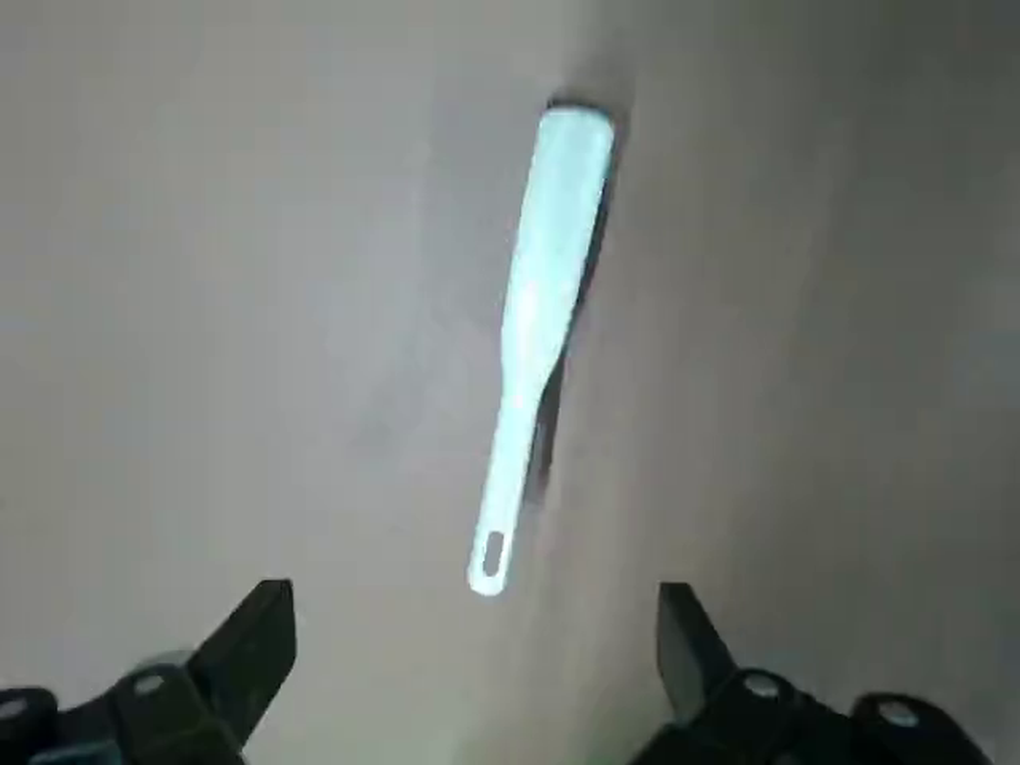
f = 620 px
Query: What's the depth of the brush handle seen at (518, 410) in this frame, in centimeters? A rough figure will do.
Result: approximately 37 centimeters
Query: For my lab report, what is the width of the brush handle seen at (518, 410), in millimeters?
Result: approximately 24 millimeters
